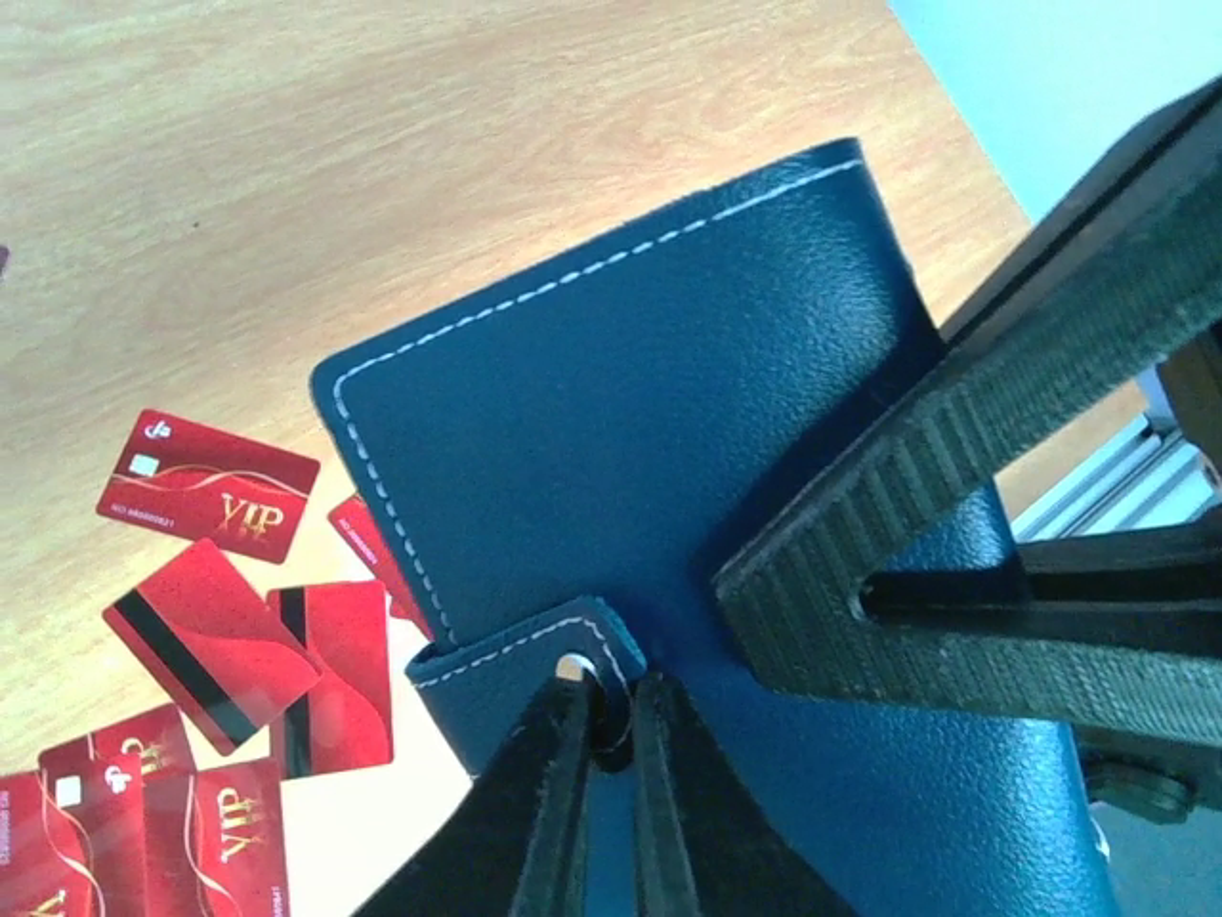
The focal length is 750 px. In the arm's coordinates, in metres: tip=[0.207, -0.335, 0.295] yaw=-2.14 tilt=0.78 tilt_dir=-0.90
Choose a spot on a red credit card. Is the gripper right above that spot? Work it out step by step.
Red credit card: at (188, 478)
Going straight down, the gripper lands at: (609, 717)
Error right in the picture ≈ -0.117 m
Error up in the picture ≈ 0.088 m
Picture right, in the arm's axes = (cos(yaw), sin(yaw)) = (cos(-2.14), sin(-2.14)) = (-0.539, -0.842)
Picture up, in the arm's axes = (-sin(yaw), cos(yaw)) = (0.842, -0.539)
Move = error right × picture right + error up × picture up = -0.117 × (-0.539, -0.842) + 0.088 × (0.842, -0.539) = (0.137, 0.051) m
New position = tip + move = (0.207, -0.335) + (0.137, 0.051) = (0.344, -0.284) m
Length of the move = √(0.137² + 0.051²) = 0.146 m
Lined up (within 0.02 m)? 0.146 ≥ 0.02, so no
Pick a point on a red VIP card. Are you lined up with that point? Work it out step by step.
Red VIP card: at (193, 621)
Going straight down, the gripper lands at: (609, 717)
Error right in the picture ≈ -0.105 m
Error up in the picture ≈ 0.022 m
Picture right, in the arm's axes = (cos(yaw), sin(yaw)) = (cos(-2.14), sin(-2.14)) = (-0.539, -0.842)
Picture up, in the arm's axes = (-sin(yaw), cos(yaw)) = (0.842, -0.539)
Move = error right × picture right + error up × picture up = -0.105 × (-0.539, -0.842) + 0.022 × (0.842, -0.539) = (0.075, 0.077) m
New position = tip + move = (0.207, -0.335) + (0.075, 0.077) = (0.282, -0.258) m
Length of the move = √(0.075² + 0.077²) = 0.107 m
Lined up (within 0.02 m)? 0.107 ≥ 0.02, so no
